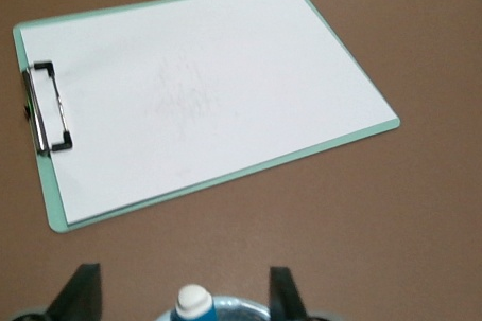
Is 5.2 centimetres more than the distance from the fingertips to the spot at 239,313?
Yes.
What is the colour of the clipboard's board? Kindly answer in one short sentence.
The clipboard's board is pale green.
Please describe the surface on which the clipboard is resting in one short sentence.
The clipboard is resting on a plain, flat brown surface.
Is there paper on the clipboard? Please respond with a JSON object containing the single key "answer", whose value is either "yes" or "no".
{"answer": "yes"}
